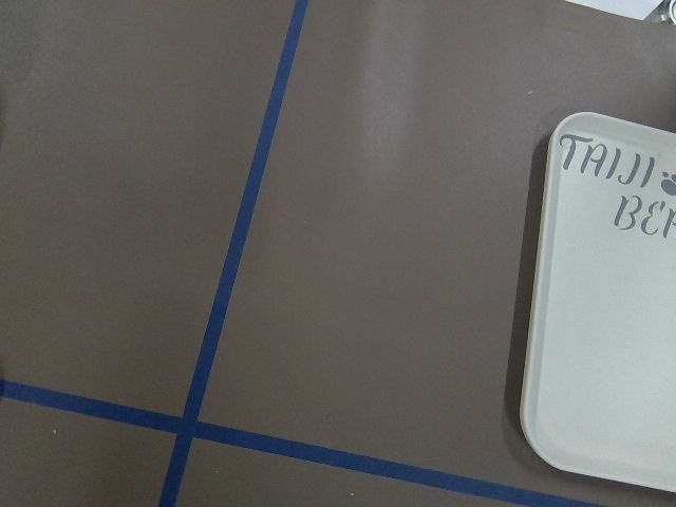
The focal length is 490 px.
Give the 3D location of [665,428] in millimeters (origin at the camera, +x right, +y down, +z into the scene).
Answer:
(229, 120, 341)

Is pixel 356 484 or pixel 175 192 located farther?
pixel 175 192

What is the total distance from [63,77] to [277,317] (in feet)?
0.777

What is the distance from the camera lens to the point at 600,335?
1.156 ft

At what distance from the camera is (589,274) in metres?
0.363

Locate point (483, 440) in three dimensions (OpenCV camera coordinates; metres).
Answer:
(0.097, 0.124, 0.329)

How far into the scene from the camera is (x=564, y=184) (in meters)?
0.378

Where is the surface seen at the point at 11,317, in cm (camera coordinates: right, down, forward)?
(-21.2, 4.0, 31.7)

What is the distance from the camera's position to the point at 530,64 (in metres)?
0.404

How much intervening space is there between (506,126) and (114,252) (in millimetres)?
306

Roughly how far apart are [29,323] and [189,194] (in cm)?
13.3

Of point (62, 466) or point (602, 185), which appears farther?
point (602, 185)

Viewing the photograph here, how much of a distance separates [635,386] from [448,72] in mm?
273

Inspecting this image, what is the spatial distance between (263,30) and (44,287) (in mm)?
248

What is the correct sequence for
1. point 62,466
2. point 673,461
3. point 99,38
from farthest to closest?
point 99,38 → point 673,461 → point 62,466

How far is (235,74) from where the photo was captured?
37.4 centimetres

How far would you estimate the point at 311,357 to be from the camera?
1.086 ft

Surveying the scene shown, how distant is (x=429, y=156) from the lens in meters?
0.374

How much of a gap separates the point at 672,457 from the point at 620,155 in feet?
0.742

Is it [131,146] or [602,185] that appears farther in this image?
[602,185]

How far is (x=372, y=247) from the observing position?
13.91 inches

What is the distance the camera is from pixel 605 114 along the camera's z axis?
40.0cm

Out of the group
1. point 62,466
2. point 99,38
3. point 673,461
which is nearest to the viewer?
point 62,466
